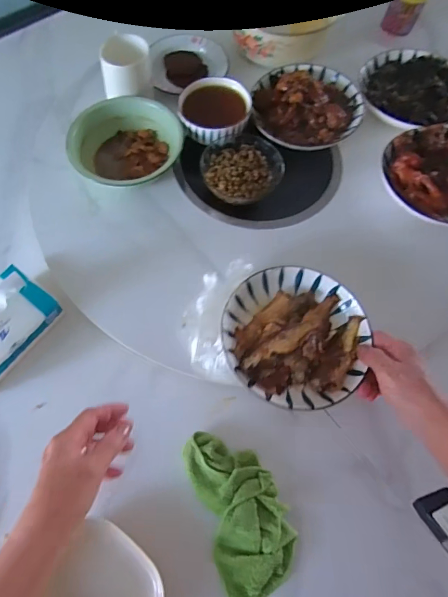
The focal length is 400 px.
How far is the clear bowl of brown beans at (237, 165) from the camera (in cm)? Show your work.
Edges: (200, 169), (285, 169)
Actual size: about 13.0 cm
Size in the image = 285 - 200 = 85 px
Depth = focal length * actual size / size in the image = 400 * 13.0 / 85 = 61.2 cm
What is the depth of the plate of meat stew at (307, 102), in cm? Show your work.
Edges: (252, 107), (364, 107)
Actual size: about 18.3 cm
Size in the image = 364 - 252 = 112 px
Depth = focal length * actual size / size in the image = 400 * 18.3 / 112 = 65.4 cm
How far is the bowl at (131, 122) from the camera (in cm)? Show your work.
Edges: (65, 141), (183, 141)
Actual size: about 18.8 cm
Size in the image = 183 - 65 = 118 px
Depth = focal length * actual size / size in the image = 400 * 18.8 / 118 = 63.7 cm
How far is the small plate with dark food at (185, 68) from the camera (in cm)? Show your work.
Edges: (151, 65), (229, 65)
Actual size: about 14.1 cm
Size in the image = 229 - 151 = 78 px
Depth = focal length * actual size / size in the image = 400 * 14.1 / 78 = 72.3 cm
